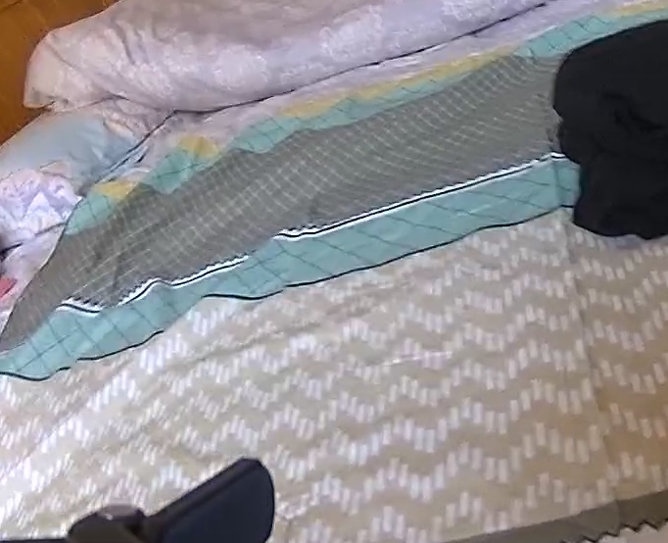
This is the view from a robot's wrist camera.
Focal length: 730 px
Prompt: Point (397, 67) is how far from the camera?
A. 101.6 centimeters B. 211.4 centimeters
Response: A

Prompt: i need the depth for point (451, 407)
A. 24.2 centimeters B. 41.2 centimeters
Response: B

Prompt: Let me know the depth of point (318, 407).
A. 14.3 centimeters B. 46.7 centimeters C. 25.8 centimeters
Response: B

Prompt: Between point (553, 346) and point (318, 407), what's the distance?
A. 9.1 centimeters B. 15.5 centimeters
Response: B

Prompt: How far does the camera sit from point (553, 346)?
A. 24.1 centimeters B. 41.1 centimeters
Response: B

Prompt: I need to know if point (230, 10) is closer than 60 centimeters to the camera.
A. No B. Yes
Response: A

